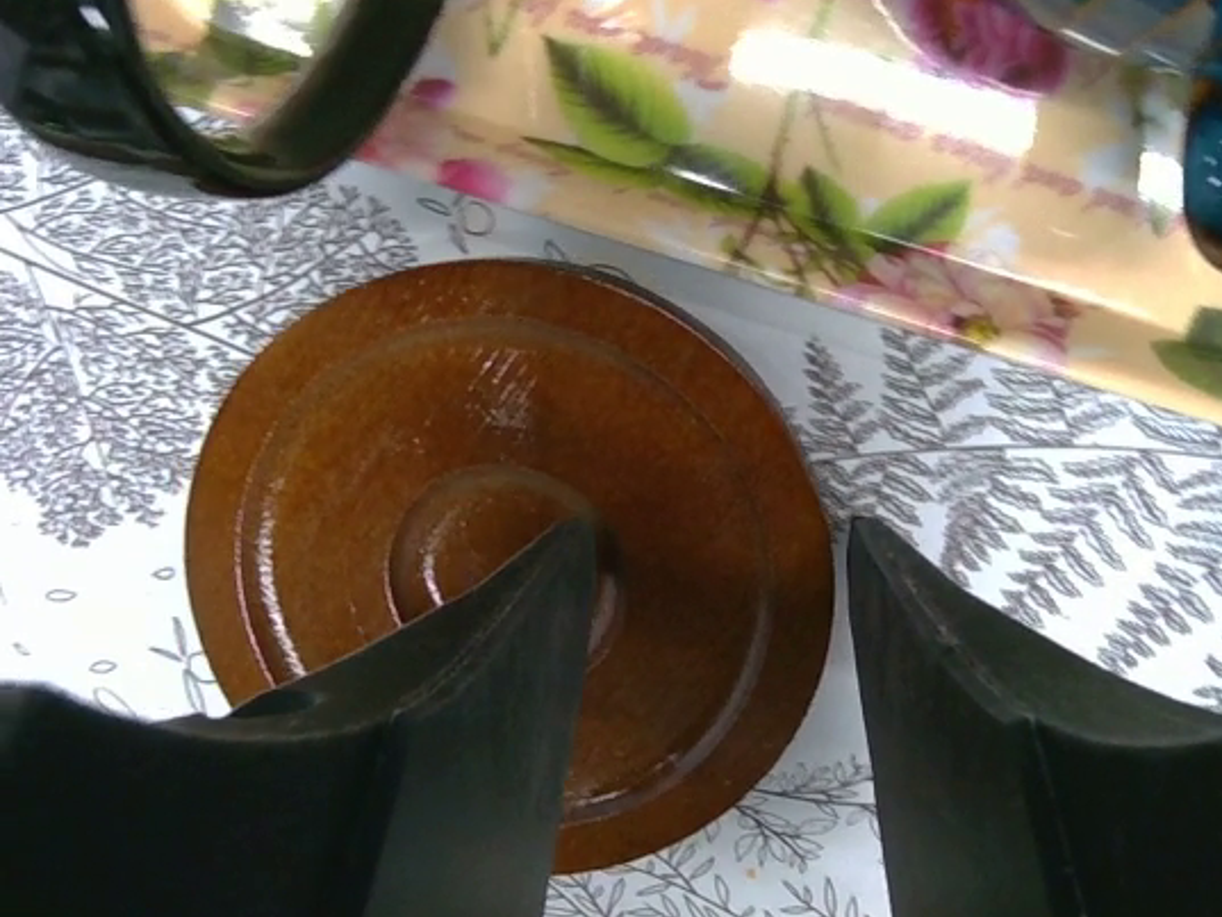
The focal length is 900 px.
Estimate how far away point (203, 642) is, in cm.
15.3
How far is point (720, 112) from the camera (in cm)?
13.8
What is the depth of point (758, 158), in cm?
13.9
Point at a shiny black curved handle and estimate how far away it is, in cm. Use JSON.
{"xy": [78, 85], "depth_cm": 6.9}
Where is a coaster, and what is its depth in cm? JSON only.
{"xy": [458, 406], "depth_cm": 14.3}
